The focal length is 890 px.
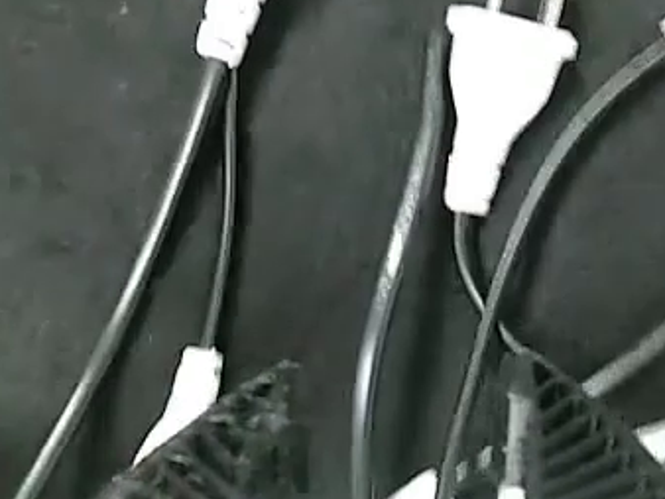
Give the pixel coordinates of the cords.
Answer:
(388, 270)

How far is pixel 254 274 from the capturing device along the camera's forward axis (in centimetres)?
19.5

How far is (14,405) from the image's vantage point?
8.05 inches

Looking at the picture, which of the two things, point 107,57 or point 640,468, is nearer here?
point 640,468

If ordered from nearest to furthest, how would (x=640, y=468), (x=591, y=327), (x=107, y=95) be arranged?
(x=640, y=468)
(x=591, y=327)
(x=107, y=95)

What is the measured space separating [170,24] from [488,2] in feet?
0.23

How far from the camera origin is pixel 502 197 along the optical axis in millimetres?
185

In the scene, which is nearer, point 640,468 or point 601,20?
point 640,468

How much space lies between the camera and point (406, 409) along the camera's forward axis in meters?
0.19

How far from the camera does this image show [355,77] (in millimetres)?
193

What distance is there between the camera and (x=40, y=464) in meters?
0.20

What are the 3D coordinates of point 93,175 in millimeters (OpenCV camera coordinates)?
(-53, -16, 204)

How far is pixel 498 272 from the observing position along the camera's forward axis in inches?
7.11

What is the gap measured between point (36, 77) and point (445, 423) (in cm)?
12.0

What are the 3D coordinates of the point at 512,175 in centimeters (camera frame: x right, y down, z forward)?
(3.8, -1.5, 18.5)

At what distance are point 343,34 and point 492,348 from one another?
75 mm

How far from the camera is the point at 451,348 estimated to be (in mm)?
185

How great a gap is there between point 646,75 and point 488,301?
56 mm
